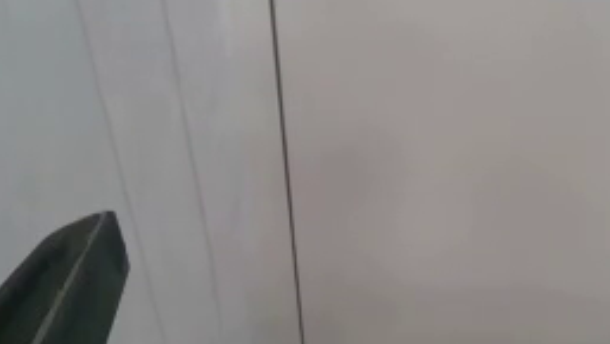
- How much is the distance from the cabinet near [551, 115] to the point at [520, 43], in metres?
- ~0.058 m
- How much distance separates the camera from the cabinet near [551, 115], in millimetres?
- ~520 mm
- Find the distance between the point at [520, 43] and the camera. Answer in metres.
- ~0.492 m
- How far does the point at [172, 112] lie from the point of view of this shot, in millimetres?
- ~396 mm
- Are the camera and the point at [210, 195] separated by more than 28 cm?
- yep
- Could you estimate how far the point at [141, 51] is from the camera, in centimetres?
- ~35.0 cm
